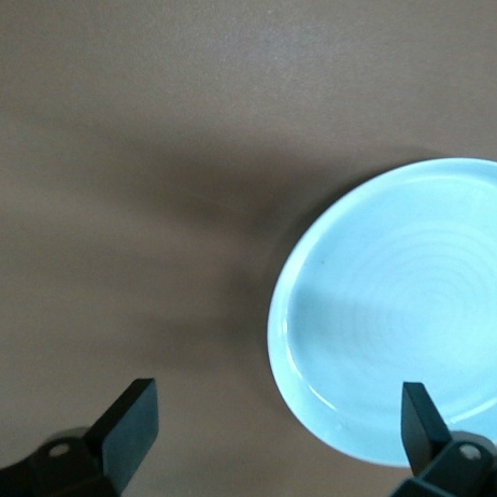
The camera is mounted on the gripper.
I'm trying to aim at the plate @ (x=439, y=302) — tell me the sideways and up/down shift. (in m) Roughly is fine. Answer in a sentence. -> Jog 0.08 metres to the right and 0.02 metres up.
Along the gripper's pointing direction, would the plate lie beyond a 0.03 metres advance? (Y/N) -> Y
